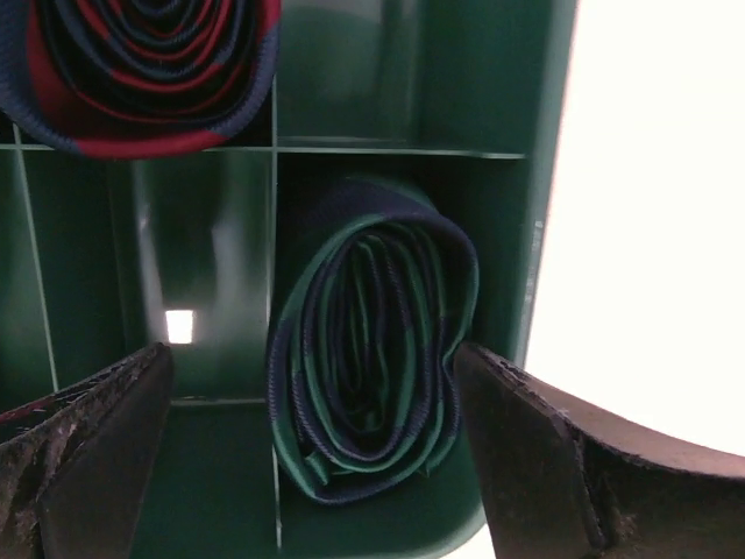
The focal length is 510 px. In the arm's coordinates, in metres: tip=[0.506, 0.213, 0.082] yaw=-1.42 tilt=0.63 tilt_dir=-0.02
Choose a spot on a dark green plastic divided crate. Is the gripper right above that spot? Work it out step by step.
Dark green plastic divided crate: at (394, 66)
Going straight down, the gripper lands at: (298, 297)
Error right in the image ~ 0.034 m
Error up in the image ~ 0.087 m
Image right, in the arm's axes = (cos(yaw), sin(yaw)) = (cos(-1.42), sin(-1.42)) = (0.150, -0.989)
Image up, in the arm's axes = (-sin(yaw), cos(yaw)) = (0.989, 0.150)
Move = error right * image right + error up * image up = 0.034 * (0.150, -0.989) + 0.087 * (0.989, 0.150) = (0.091, -0.021) m
Target = tip + move = (0.506, 0.213) + (0.091, -0.021) = (0.597, 0.192) m
Distance to move = sqrt(0.091**2 + (-0.021)**2) = 0.093 m
Lined up (within 0.02 m)? 0.093 >= 0.02, so no
